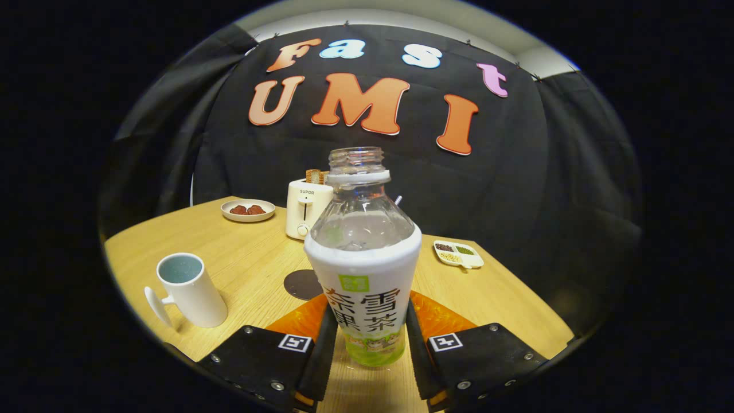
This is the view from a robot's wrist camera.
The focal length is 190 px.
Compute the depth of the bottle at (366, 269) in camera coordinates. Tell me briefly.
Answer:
Depth: 73 mm.
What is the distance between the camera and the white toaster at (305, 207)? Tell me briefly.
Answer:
Close to 412 mm.
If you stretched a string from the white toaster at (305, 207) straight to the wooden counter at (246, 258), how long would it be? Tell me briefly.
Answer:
That's roughly 186 mm.
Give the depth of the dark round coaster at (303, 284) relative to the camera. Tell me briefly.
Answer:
About 281 mm.
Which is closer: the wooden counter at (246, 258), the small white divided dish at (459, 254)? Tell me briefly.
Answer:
Going with the wooden counter.
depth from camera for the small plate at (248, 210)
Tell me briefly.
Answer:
484 mm, roughly.
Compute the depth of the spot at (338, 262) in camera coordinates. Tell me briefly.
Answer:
Somewhere near 73 mm.
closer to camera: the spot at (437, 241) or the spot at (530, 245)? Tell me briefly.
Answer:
The spot at (437, 241) sits closer.
